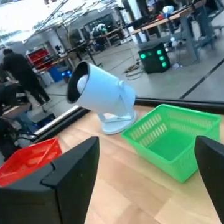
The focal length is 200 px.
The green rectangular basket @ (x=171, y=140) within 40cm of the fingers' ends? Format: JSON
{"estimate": true}
